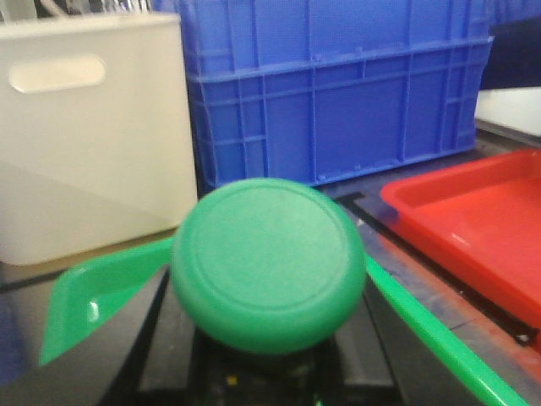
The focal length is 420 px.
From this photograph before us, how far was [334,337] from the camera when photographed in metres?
0.08

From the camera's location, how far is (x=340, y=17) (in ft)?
1.60

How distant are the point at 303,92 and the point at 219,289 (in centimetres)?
45.4

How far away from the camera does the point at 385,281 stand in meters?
0.33

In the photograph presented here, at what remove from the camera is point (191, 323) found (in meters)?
0.09

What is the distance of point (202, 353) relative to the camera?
8.3 cm

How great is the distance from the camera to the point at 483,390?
9.52 inches

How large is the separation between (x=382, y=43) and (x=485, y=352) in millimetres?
367

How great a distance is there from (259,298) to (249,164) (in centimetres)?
44.6

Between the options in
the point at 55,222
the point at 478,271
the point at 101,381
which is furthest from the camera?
the point at 55,222

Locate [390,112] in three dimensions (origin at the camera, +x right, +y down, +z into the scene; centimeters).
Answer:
(17.2, -9.6, 56.0)

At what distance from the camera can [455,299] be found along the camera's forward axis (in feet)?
1.15

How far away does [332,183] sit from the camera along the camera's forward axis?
0.57 meters

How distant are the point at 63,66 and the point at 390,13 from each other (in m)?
0.37

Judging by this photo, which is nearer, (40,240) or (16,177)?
(16,177)

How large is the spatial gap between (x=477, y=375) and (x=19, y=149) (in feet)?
1.33

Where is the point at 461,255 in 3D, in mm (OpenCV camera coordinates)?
(171, 60, 361)

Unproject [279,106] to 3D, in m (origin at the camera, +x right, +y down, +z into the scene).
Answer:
(0.021, -0.095, 0.500)

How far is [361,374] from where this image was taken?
0.07 m

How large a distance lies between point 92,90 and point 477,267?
1.218 feet

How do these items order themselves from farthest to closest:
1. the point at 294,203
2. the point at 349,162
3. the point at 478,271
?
the point at 349,162, the point at 478,271, the point at 294,203

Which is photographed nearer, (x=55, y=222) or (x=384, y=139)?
(x=55, y=222)

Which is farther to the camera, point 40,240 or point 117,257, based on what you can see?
point 40,240
